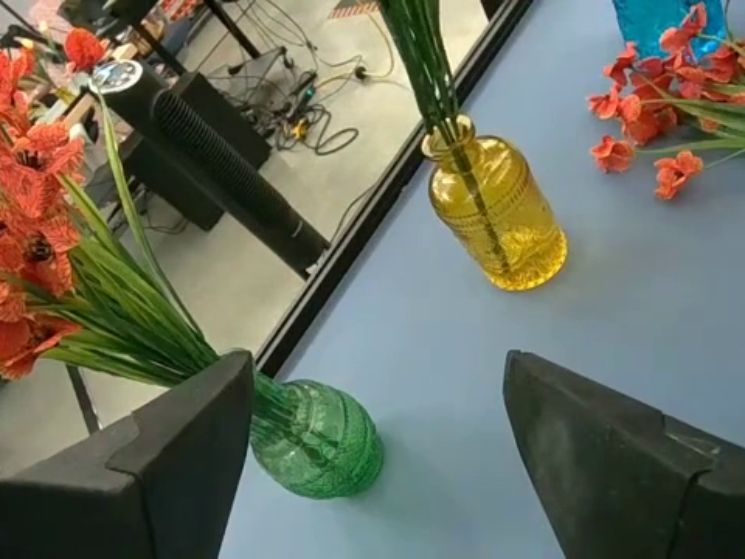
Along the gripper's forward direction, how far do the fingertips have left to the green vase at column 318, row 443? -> The green vase at column 318, row 443: 15.8cm.
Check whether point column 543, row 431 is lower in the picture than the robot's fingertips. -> Yes.
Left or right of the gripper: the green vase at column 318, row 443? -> I'm going with left.
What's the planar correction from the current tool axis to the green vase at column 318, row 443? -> You'd move 2.1cm left and 14.0cm down.
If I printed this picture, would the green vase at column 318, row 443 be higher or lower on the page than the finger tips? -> In the picture, the green vase at column 318, row 443 appears lower than the finger tips.
